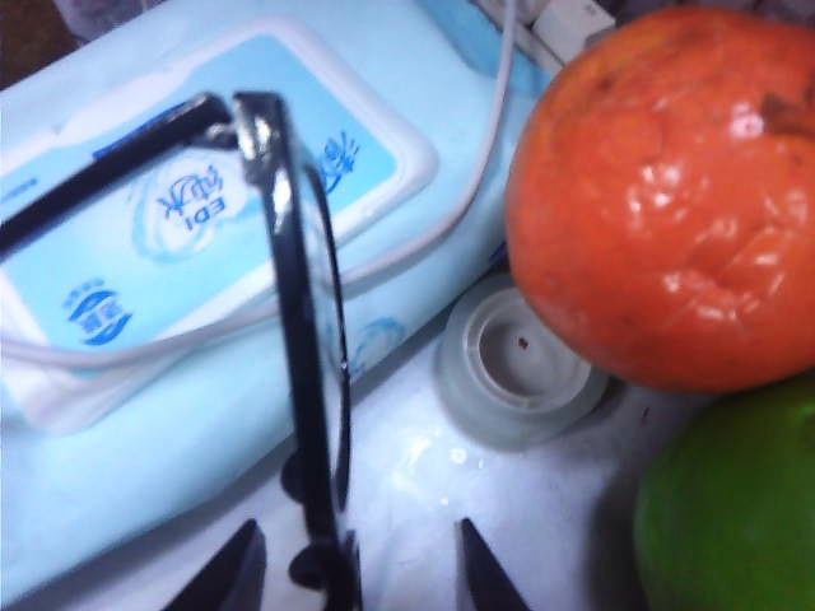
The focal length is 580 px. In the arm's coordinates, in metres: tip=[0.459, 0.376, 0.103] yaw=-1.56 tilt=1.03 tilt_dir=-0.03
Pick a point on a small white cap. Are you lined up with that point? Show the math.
Small white cap: at (516, 369)
Going straight down, the gripper lands at: (360, 528)
Error right in the image ≈ 0.040 m
Error up in the image ≈ 0.049 m
Image right, in the arm's axes = (cos(yaw), sin(yaw)) = (cos(-1.56), sin(-1.56)) = (0.011, -1.000)
Image up, in the arm's axes = (-sin(yaw), cos(yaw)) = (1.000, 0.011)
Move = error right · image right + error up · image up = 0.040 · (0.011, -1.000) + 0.049 · (1.000, 0.011) = (0.049, -0.039) m
New position = tip + move = (0.459, 0.376) + (0.049, -0.039) = (0.508, 0.337) m
Distance to move = √(0.049² + (-0.039)²) = 0.063 m
Lined up (within 0.02 m)? 0.063 ≥ 0.02, so no
